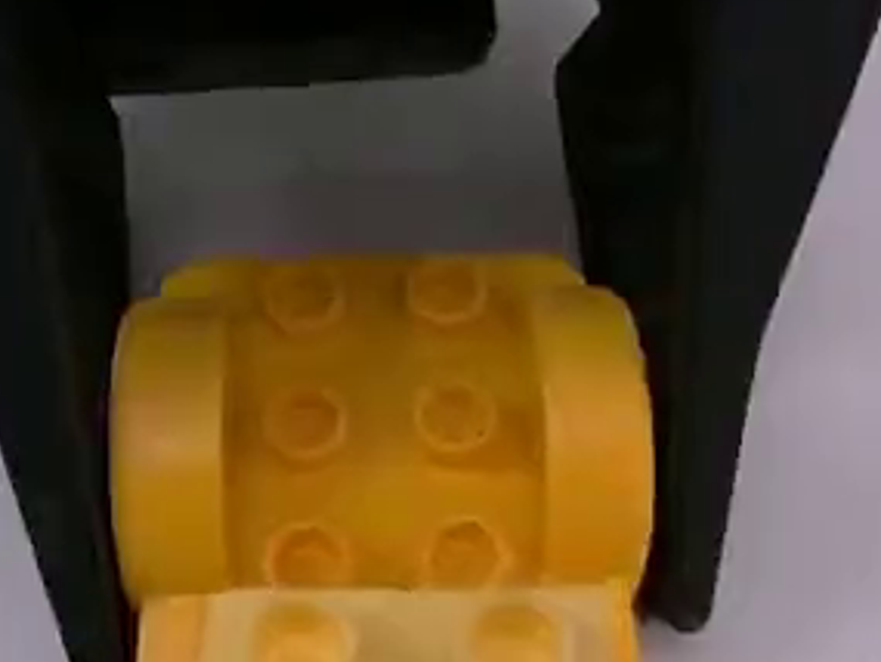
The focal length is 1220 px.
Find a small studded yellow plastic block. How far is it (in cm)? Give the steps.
Location: (335, 419)
Opposite edges: (116, 434), (647, 414)
Size in pixels = sqrt((647 - 116)^2 + (434 - 414)^2) = 531 px
Real size ≈ 5.3 cm
Depth = focal length * real size / size in pixels = 1220 * 5.3 / 531 = 12.2 cm
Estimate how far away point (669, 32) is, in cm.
11.7
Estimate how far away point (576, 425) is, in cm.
12.2
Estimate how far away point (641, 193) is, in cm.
12.8
